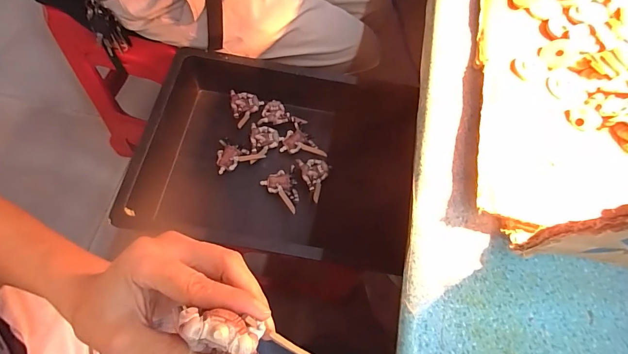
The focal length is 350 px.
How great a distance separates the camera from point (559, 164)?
274mm

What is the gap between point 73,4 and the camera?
581 millimetres

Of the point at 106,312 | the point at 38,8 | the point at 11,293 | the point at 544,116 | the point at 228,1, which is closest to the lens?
the point at 106,312

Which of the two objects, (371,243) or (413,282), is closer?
(413,282)

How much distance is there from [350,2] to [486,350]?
0.647 m

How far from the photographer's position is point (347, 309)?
924 mm

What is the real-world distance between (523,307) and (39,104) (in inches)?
54.77

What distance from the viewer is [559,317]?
240 mm

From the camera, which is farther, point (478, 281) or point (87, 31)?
point (87, 31)

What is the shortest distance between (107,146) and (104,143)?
0.051 ft

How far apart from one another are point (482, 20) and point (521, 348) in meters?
0.282

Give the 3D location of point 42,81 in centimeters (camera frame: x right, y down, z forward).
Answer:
(-90.0, -31.7, 116.0)

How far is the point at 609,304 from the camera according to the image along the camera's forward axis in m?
0.245

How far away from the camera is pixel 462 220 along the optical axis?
0.264m

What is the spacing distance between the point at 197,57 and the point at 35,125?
2.776 ft

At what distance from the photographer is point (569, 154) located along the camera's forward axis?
0.279 m

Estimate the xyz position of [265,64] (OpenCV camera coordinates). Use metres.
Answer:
(-0.082, -0.187, 0.584)

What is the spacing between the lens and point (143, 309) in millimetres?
194

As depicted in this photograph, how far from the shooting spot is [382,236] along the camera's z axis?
583mm

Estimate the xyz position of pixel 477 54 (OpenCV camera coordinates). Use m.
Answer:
(0.150, -0.112, 0.319)

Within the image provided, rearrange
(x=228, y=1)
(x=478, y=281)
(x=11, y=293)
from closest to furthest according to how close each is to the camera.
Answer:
(x=478, y=281) < (x=11, y=293) < (x=228, y=1)

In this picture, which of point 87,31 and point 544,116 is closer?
point 544,116

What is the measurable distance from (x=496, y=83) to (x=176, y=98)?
514mm
